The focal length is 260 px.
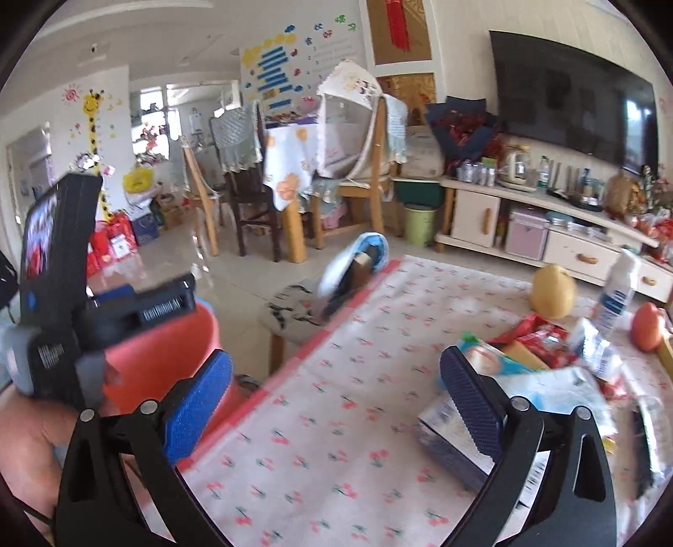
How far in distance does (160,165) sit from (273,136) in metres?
2.440

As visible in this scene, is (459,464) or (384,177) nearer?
(459,464)

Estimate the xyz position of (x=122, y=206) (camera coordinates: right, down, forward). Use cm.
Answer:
(-253.8, -84.8, 217.0)

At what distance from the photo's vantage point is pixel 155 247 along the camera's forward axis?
2.206m

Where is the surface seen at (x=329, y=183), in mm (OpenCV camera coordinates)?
(-49, -526, 1375)

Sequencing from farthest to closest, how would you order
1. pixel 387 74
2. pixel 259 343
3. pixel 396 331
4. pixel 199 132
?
pixel 199 132 → pixel 387 74 → pixel 259 343 → pixel 396 331

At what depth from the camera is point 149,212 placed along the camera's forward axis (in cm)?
234.6

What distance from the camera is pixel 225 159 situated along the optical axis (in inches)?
49.90

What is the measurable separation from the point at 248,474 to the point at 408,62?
1.977m

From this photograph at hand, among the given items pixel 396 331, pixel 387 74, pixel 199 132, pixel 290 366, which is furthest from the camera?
pixel 199 132

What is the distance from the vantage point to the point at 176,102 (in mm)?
2943

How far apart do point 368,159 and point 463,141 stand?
53.4 cm

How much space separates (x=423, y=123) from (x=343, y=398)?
5.581 ft

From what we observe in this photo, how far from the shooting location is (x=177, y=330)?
0.336 m

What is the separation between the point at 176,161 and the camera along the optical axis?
1.413 meters

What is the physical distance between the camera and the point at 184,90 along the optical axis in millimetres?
2898

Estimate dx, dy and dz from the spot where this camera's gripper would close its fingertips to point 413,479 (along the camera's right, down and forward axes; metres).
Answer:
(0.060, 0.128, 0.029)

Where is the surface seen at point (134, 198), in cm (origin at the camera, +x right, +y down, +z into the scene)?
(-237.9, -93.6, 222.8)

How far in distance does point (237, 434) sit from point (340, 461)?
0.101 meters

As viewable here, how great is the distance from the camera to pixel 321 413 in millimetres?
226

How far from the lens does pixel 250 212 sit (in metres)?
1.731

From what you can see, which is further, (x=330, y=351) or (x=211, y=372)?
(x=330, y=351)

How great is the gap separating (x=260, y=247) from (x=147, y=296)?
1.729 m

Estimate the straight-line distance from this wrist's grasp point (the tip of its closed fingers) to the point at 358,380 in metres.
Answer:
0.150

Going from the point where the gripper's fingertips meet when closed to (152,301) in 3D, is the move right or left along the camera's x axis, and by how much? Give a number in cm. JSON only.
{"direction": "left", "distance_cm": 11.1}

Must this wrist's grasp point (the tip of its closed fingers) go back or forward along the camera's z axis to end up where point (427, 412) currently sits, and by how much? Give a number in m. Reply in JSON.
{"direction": "forward", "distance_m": 0.060}

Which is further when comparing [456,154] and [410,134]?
[410,134]
